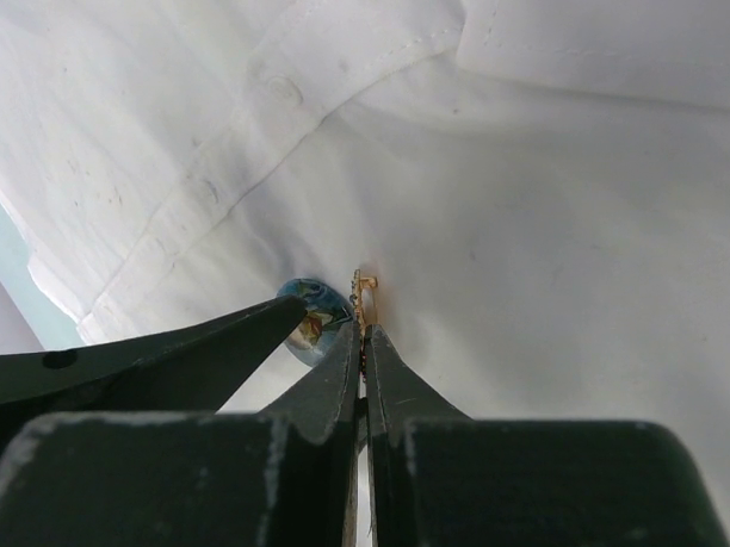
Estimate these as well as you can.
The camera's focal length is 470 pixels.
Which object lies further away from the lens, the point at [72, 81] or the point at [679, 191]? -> point at [72, 81]
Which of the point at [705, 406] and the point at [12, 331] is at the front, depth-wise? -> point at [705, 406]
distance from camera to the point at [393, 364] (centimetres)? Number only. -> 10.6
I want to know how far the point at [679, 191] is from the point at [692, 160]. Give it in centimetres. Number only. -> 0.7
